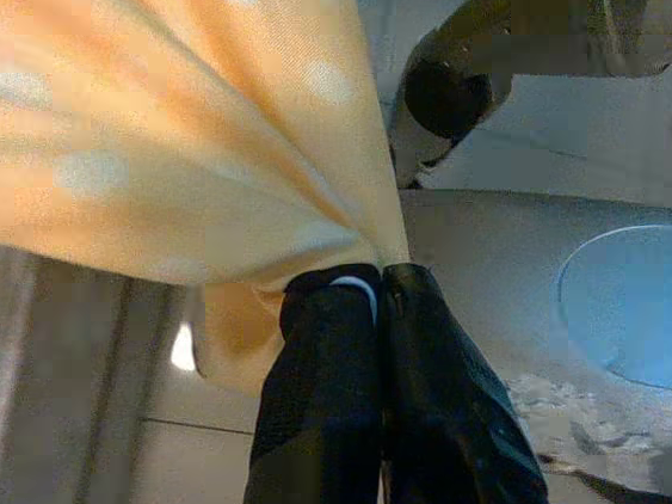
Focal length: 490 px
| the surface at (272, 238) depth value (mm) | 84 |
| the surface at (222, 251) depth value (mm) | 83 |
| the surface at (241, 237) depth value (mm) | 84 |
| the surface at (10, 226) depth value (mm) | 76 |
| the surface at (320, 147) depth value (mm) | 94 |
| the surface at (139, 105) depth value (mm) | 84 |
